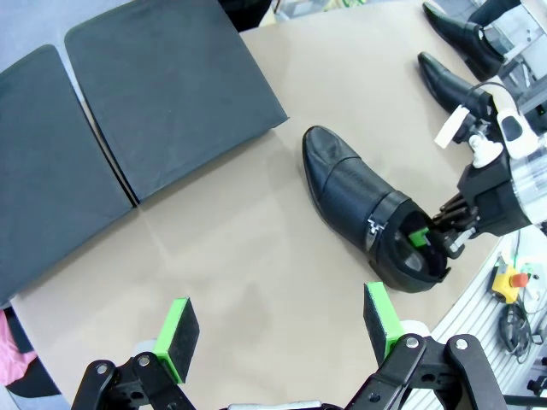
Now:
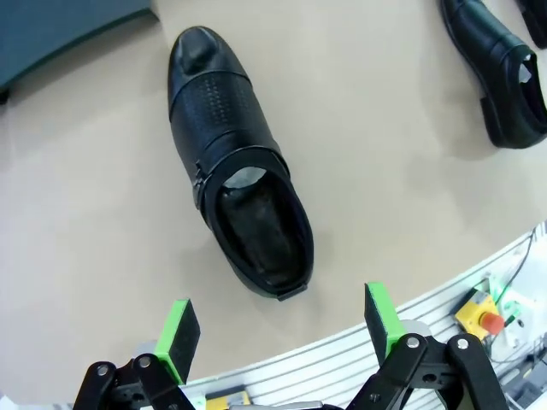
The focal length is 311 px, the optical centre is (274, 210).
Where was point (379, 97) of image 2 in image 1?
[417, 155]
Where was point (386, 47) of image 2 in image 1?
[408, 121]
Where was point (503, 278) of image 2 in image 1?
[511, 251]
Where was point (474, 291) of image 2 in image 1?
[496, 267]
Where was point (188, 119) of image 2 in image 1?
[342, 193]
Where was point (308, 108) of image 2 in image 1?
[385, 173]
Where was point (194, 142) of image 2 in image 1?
[356, 206]
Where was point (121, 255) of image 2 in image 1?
[302, 311]
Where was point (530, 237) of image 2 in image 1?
hidden
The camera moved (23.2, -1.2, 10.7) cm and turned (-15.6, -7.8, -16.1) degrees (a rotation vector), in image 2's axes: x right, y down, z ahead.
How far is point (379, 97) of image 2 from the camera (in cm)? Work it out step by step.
Match in image 1: (417, 155)
Lens distortion: too large to triangulate
Depth by eye ≈ 32.8 cm
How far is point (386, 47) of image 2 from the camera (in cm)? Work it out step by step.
Match in image 1: (408, 121)
Lens distortion: too large to triangulate
Depth by eye ≈ 32.4 cm
